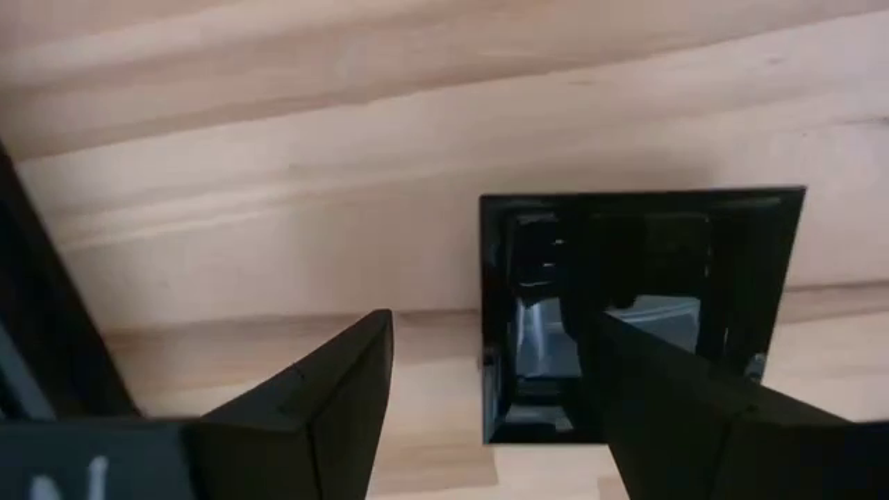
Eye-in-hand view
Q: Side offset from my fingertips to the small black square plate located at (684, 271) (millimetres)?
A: Right 39 mm
